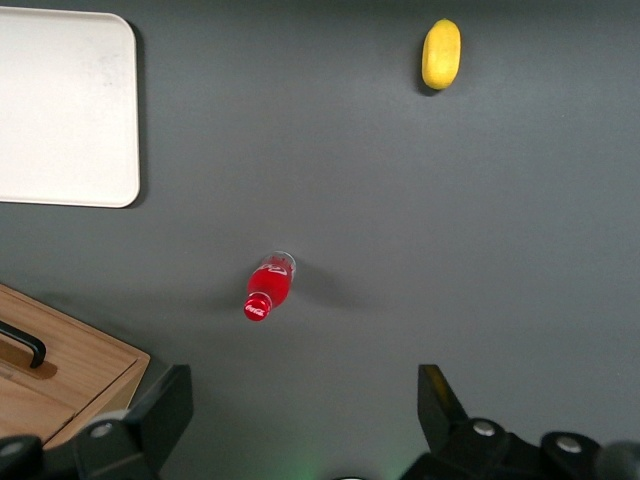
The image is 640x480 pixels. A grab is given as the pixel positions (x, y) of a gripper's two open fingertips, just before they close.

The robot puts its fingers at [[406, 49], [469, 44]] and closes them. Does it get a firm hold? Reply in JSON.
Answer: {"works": true}

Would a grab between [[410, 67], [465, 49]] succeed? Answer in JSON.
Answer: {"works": true}

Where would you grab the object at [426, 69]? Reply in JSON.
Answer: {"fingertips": [[413, 56], [462, 56]]}

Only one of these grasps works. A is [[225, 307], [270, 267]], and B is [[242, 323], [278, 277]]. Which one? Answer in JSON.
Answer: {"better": "B", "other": "slips"}

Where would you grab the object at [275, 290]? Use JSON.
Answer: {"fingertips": [[246, 275], [282, 319]]}

